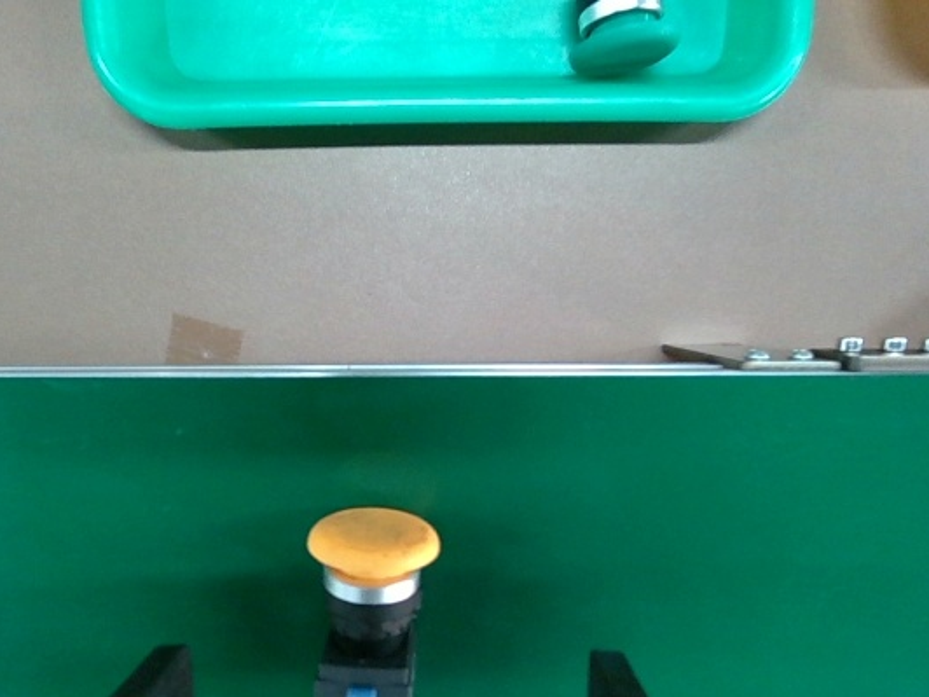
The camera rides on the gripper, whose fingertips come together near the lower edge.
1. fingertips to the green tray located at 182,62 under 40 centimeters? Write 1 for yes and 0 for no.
1
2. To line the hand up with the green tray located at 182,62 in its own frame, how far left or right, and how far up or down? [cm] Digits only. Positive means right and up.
[-8.6, 18.4]
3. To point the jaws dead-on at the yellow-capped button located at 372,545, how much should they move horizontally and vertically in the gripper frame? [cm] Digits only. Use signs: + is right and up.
[-0.8, 2.1]
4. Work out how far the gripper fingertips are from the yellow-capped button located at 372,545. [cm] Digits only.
3.9
